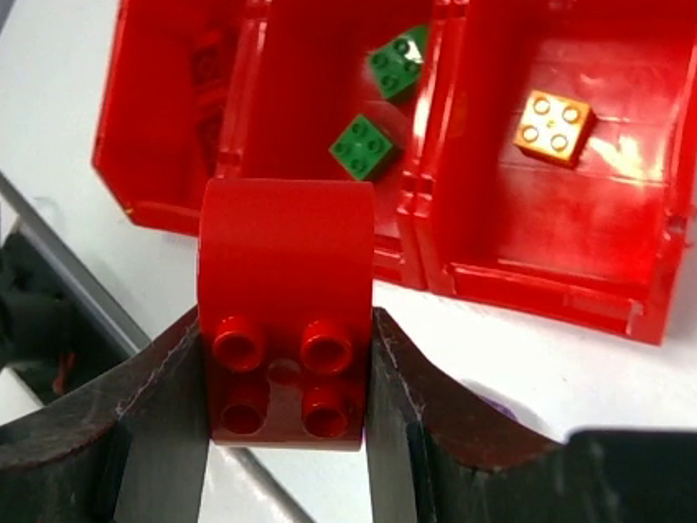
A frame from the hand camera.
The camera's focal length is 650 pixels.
- How far away from the viewer does the surface at 203,182 sit?
A: 96.1 cm B: 48.9 cm
- B
- Please tell me whether the surface at 116,58 or the surface at 594,84 is farther from the camera.
A: the surface at 116,58 B: the surface at 594,84
- A
- the depth at the surface at 358,457?
A: 22.1 cm B: 42.4 cm C: 81.6 cm
- B
- Is it the case that the surface at 277,345 is closer to the camera than the surface at 284,84?
A: No B: Yes
- B
- What is the distance between the camera and the surface at 505,304?
A: 75.8 cm B: 34.8 cm C: 16.0 cm D: 165.0 cm
- B
- Give the 3D distance separating the surface at 277,345 and the surface at 284,84.
A: 280.4 cm B: 30.3 cm C: 63.6 cm D: 133.6 cm
- B
